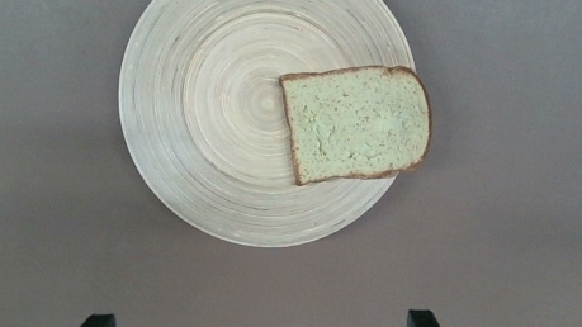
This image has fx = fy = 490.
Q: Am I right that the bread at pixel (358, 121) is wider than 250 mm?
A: No
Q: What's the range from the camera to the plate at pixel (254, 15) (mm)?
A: It's 502 mm away.
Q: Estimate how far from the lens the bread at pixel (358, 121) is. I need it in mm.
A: The depth is 484 mm.
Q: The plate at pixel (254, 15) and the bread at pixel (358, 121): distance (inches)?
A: Roughly 5.9 in in a straight line.
